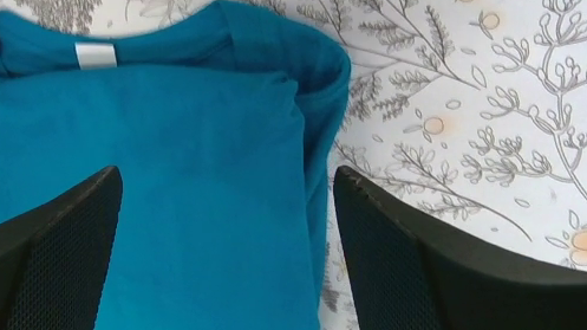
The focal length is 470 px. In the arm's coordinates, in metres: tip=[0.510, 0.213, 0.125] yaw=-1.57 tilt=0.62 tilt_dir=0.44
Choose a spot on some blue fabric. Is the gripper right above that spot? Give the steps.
Blue fabric: pixel (219, 110)
Spot straight below the gripper: (270, 115)
Offset right in the picture ≈ -0.025 m
Offset up in the picture ≈ 0.000 m
Picture right, in the arm's axes = (cos(yaw), sin(yaw)) = (cos(-1.57), sin(-1.57)) = (0.001, -1.000)
Picture up, in the arm's axes = (-sin(yaw), cos(yaw)) = (1.000, 0.001)
Move = offset right × picture right + offset up × picture up = -0.025 × (0.001, -1.000) + 0.000 × (1.000, 0.001) = (0.000, 0.025) m
New position = tip + move = (0.510, 0.213) + (0.000, 0.025) = (0.510, 0.238) m
Distance to move = √(0.000² + 0.025²) = 0.025 m
Lined up (within 0.02 m)? 0.025 ≥ 0.02, so no
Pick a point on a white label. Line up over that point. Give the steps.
White label: pixel (95, 56)
Spot straight below the gripper: (270, 115)
Offset right in the picture ≈ -0.110 m
Offset up in the picture ≈ 0.015 m
Picture right, in the arm's axes = (cos(yaw), sin(yaw)) = (cos(-1.57), sin(-1.57)) = (0.001, -1.000)
Picture up, in the arm's axes = (-sin(yaw), cos(yaw)) = (1.000, 0.001)
Move = offset right × picture right + offset up × picture up = -0.110 × (0.001, -1.000) + 0.015 × (1.000, 0.001) = (0.015, 0.110) m
New position = tip + move = (0.510, 0.213) + (0.015, 0.110) = (0.525, 0.323) m
Distance to move = √(0.015² + 0.110²) = 0.111 m
Lined up before moving (within 0.02 m)? 0.111 ≥ 0.02, so no
